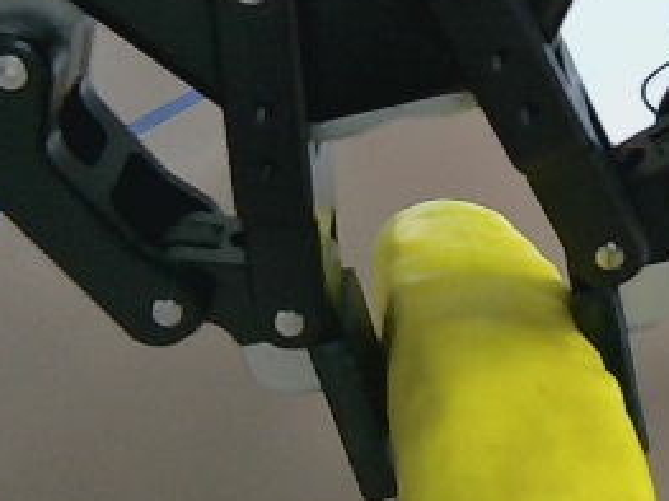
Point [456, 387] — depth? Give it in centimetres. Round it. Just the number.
17
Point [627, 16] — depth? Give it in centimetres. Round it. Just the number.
103
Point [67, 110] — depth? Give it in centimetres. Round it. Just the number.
17
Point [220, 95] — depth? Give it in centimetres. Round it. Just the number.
16
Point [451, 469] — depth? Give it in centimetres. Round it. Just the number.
16
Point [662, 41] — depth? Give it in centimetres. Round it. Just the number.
102
